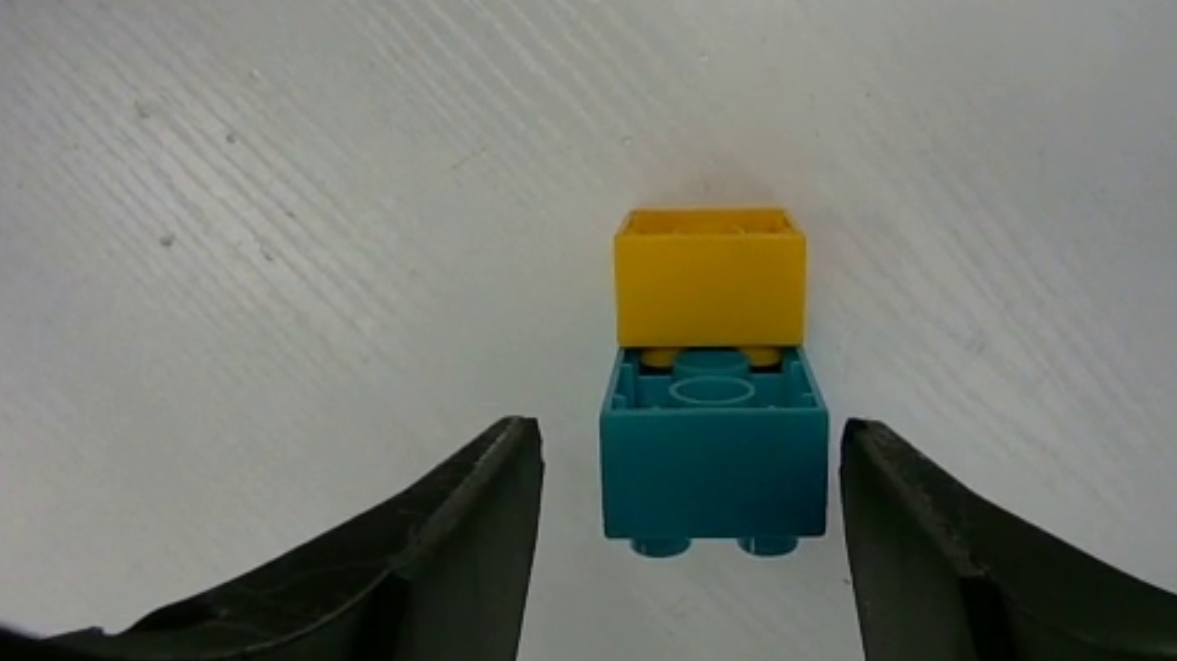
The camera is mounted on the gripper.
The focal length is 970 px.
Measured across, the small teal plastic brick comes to 3.1 cm.
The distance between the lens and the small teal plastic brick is 13.4 cm.
